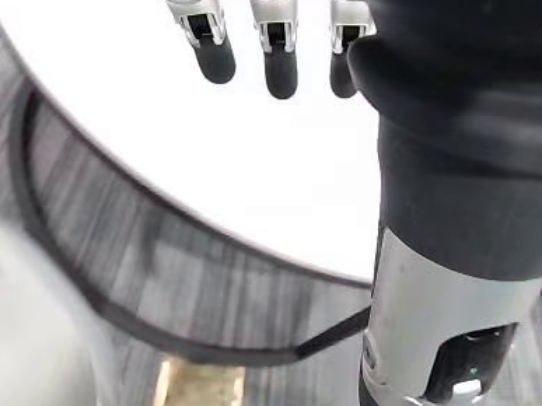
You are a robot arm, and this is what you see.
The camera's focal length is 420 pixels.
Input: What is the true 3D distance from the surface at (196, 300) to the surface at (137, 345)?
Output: 8.5 cm
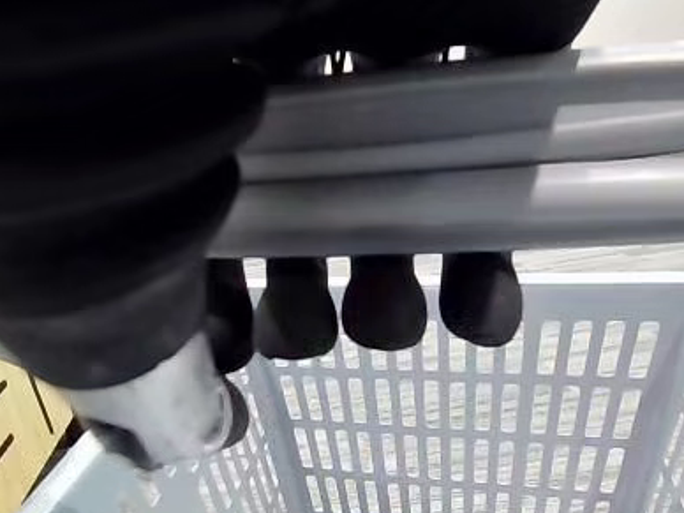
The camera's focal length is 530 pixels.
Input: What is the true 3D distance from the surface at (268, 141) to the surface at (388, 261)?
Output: 3.8 cm
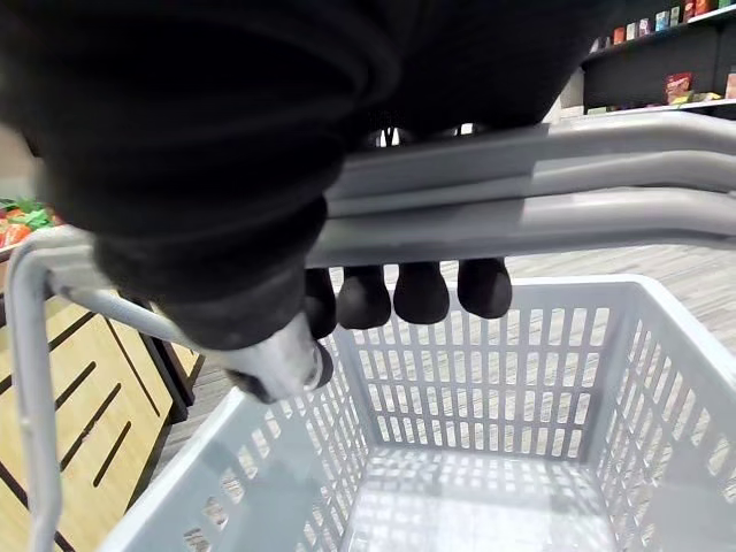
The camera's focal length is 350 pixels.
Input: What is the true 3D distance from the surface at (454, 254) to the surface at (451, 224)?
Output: 0.7 cm
